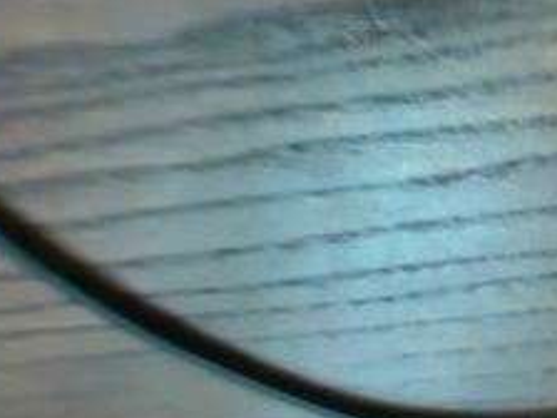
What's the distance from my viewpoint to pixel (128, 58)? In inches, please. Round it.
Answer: Looks like 5 inches.
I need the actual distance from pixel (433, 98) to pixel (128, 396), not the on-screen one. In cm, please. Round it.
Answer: Around 9 centimetres, point to point.
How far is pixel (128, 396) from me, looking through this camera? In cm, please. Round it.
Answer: It's about 18 centimetres away.
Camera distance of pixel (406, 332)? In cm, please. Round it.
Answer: The depth is 17 centimetres.
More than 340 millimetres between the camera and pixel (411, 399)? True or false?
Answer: false
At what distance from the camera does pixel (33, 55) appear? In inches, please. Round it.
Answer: Pixel (33, 55) sits about 6 inches away.
